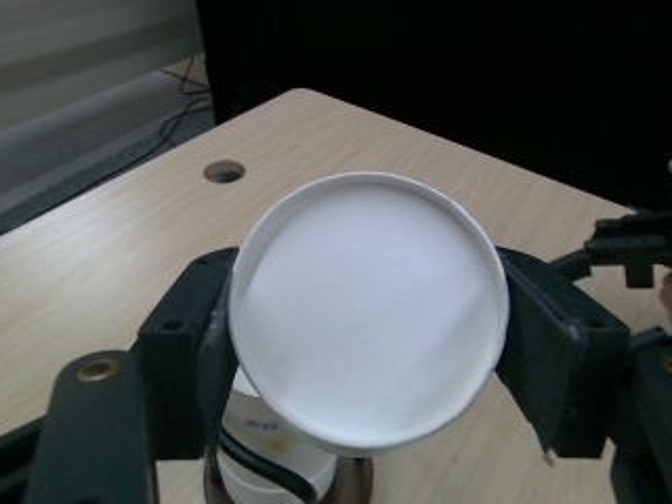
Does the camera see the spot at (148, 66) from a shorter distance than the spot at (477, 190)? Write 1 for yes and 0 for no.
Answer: 0
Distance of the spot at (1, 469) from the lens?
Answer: Close to 60 mm.
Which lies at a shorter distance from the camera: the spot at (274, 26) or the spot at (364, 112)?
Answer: Pretty sure it's the spot at (364, 112).
